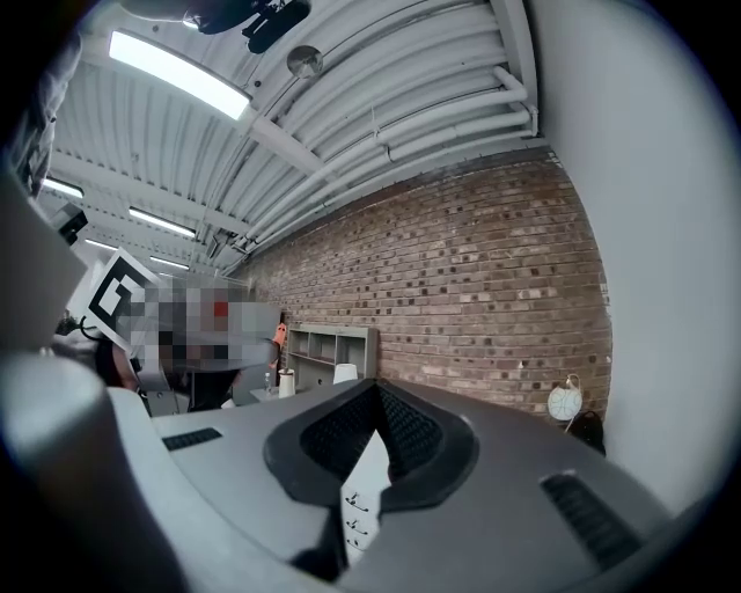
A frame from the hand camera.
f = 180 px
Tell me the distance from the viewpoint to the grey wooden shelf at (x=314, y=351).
53.4 inches
